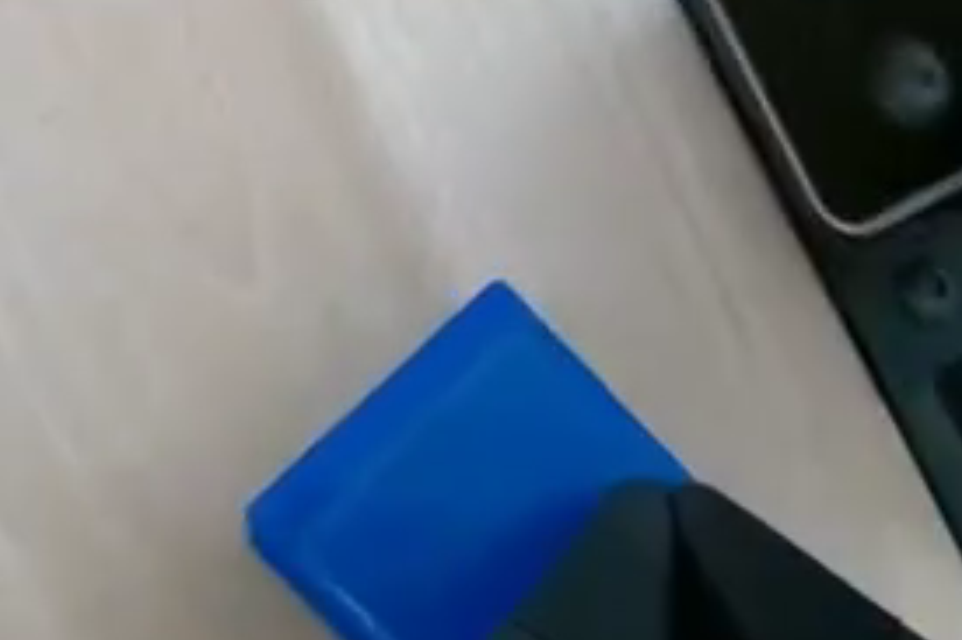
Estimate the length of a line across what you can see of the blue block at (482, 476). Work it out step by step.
True size ≈ 3.3 cm
Opposite edges: (327, 617), (594, 376)
Apparent size = sqrt((594 - 327)^2 + (617 - 376)^2) = 360 px
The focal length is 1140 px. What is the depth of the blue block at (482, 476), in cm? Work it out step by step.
Depth = focal length * true size / apparent size = 1140 * 3.3 / 360 = 10.4 cm
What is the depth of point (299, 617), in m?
0.109
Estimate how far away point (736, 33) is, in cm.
13.3
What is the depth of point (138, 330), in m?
0.110
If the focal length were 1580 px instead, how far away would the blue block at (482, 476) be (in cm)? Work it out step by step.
Depth = focal length * true size / apparent size = 1580 * 3.3 / 360 = 14.5 cm
